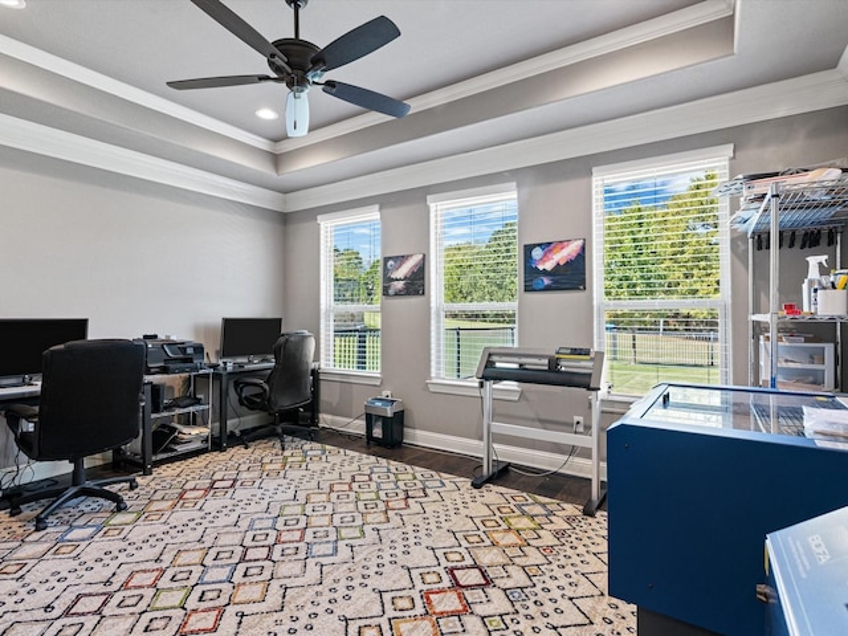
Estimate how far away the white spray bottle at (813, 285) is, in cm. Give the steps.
Endpoints: (817, 255), (810, 313)
Physical size ~ 30.7 cm
Apparent size = sqrt((817 - 810)**2 + (313 - 255)**2) = 58 px
Focal length ~ 460 px
Distance = focal length * physical size / apparent size = 460 * 30.7 / 58 = 243.5 cm
